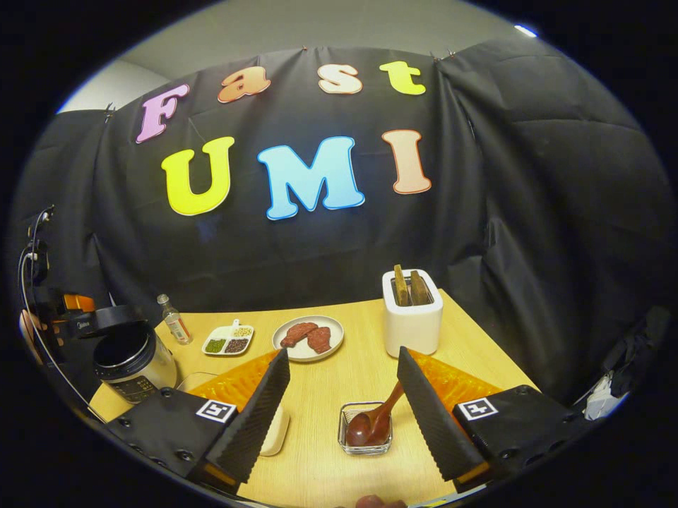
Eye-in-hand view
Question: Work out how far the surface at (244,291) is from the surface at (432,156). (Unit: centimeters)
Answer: 101.8

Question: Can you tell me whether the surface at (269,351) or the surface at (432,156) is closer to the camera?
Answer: surface at (269,351)

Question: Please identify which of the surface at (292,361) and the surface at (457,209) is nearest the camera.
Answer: surface at (292,361)

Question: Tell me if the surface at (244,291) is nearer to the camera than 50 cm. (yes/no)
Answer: No

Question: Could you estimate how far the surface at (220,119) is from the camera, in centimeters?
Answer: 66.9

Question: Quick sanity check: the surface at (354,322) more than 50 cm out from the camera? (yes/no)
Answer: Yes

